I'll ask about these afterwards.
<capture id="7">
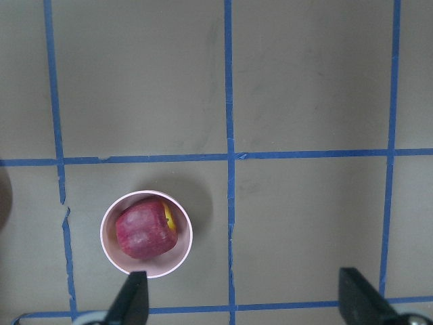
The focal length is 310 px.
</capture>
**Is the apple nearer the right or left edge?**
left

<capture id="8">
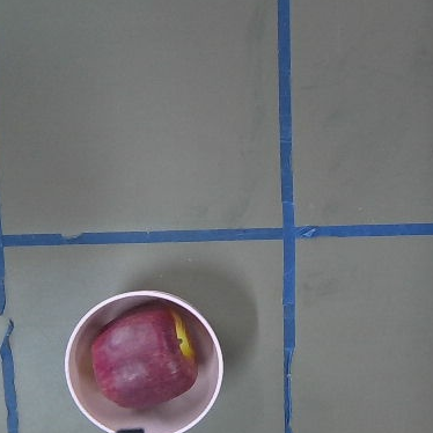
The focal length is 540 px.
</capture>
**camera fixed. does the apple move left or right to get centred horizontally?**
right

